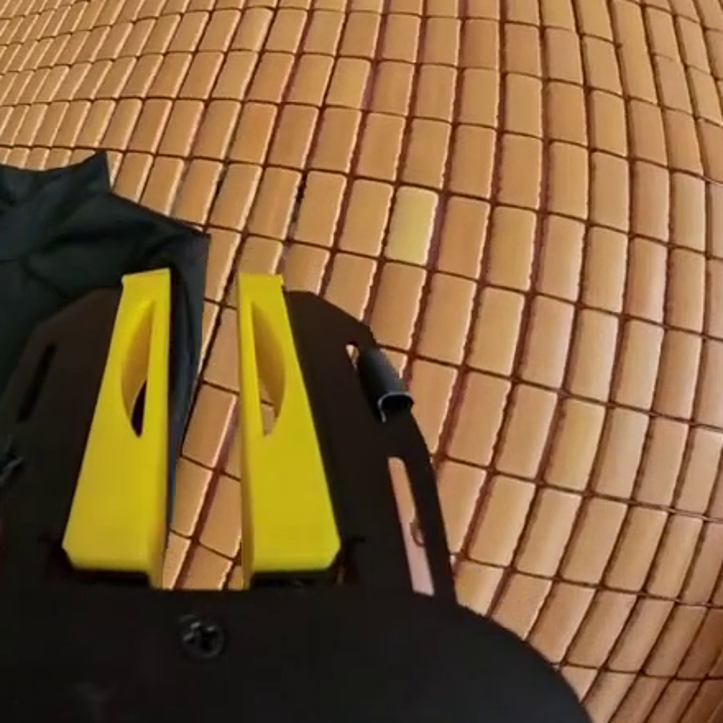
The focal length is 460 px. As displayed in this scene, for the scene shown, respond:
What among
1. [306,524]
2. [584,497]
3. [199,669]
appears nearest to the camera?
[199,669]

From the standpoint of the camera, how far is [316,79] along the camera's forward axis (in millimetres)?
293

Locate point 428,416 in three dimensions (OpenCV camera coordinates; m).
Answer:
(0.038, 0.031, 0.266)

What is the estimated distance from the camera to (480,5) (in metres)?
0.290

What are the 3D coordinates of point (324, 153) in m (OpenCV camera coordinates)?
(-0.019, -0.135, 0.286)

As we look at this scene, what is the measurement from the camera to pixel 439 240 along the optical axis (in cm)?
27.6

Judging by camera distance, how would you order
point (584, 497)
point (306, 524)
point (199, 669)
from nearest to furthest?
point (199, 669)
point (306, 524)
point (584, 497)

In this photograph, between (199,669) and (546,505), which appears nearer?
(199,669)

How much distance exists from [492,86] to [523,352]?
6.89 inches

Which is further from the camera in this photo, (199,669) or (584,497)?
(584,497)

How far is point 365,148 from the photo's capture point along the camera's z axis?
284 mm

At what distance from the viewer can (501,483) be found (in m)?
0.261

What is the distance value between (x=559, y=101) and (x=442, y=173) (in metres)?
0.104

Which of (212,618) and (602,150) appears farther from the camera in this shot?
(602,150)

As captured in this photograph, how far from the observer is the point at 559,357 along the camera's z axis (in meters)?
0.266

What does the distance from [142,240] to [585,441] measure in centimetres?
30.8

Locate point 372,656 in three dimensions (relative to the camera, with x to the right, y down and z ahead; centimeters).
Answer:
(0.4, 3.6, 5.3)

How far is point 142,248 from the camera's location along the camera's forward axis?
0.937ft

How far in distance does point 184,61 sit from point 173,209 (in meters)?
0.138

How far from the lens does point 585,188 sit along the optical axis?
0.273m

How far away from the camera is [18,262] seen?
29.7cm

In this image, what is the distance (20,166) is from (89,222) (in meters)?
0.134
